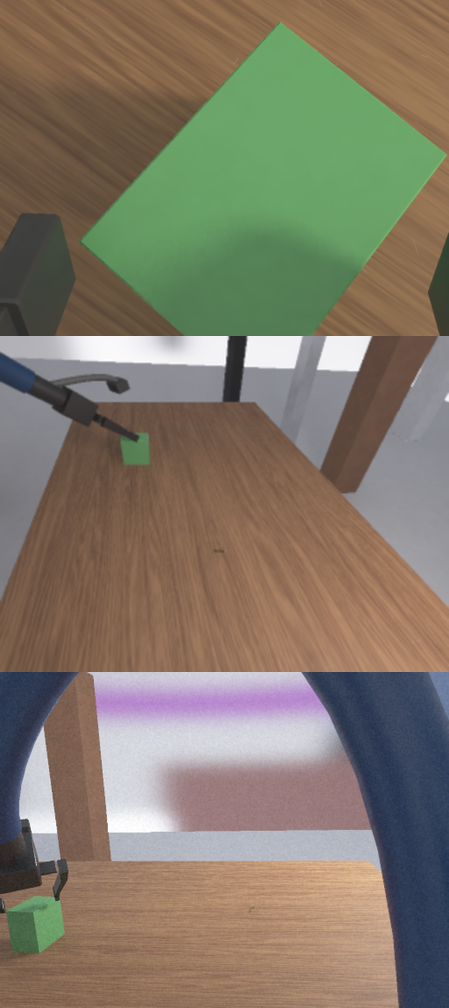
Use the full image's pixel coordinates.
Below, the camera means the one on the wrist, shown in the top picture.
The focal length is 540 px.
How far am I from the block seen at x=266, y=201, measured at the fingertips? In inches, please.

approx. 0.6 in

